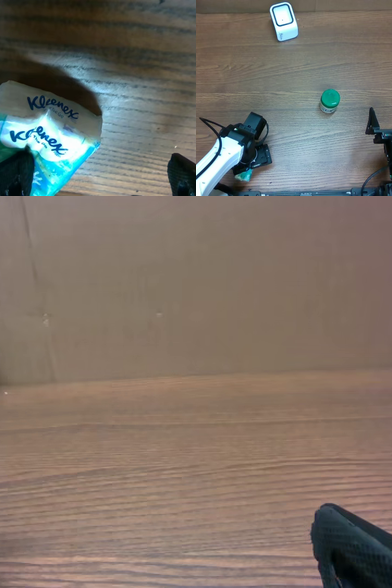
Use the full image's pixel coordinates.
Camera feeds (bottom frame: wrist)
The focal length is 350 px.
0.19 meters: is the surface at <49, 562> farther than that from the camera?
Yes
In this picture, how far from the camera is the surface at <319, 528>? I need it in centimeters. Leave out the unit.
9.9
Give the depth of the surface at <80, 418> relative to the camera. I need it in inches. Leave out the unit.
19.7
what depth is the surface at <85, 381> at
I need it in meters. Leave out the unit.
0.625
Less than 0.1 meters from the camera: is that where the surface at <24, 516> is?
No
